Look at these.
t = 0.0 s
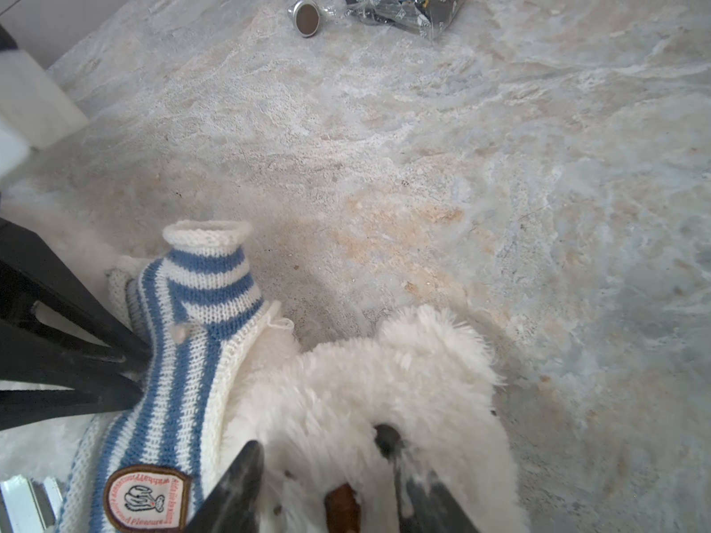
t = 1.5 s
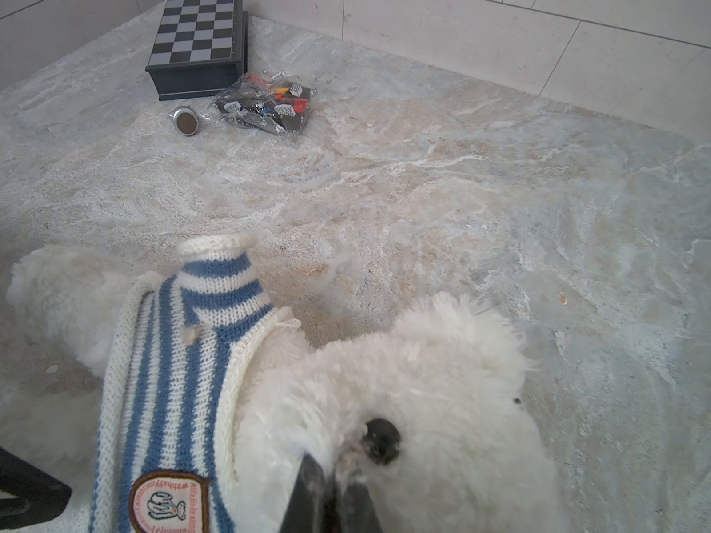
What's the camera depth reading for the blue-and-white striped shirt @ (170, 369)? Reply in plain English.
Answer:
Looking through the camera, the blue-and-white striped shirt @ (170, 369) is about 12.6 centimeters away.
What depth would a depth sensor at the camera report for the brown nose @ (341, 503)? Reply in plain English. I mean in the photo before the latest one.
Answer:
Along the camera's viewing axis, the brown nose @ (341, 503) is 8.4 centimeters out.
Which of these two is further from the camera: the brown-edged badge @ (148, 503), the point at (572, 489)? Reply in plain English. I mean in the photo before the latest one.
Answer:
Between the brown-edged badge @ (148, 503) and the point at (572, 489), the greater distance from the camera belongs to the point at (572, 489).
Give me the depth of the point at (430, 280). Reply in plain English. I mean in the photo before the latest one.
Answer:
The point at (430, 280) appears at a camera distance of 21.8 centimeters.
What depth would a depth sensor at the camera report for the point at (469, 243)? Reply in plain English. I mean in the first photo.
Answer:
By my estimate, the point at (469, 243) is 22.6 centimeters from the camera.
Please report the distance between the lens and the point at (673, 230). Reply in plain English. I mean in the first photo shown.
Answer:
The point at (673, 230) appears at a camera distance of 21.6 centimeters.
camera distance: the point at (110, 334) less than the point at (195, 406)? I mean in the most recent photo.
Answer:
No.
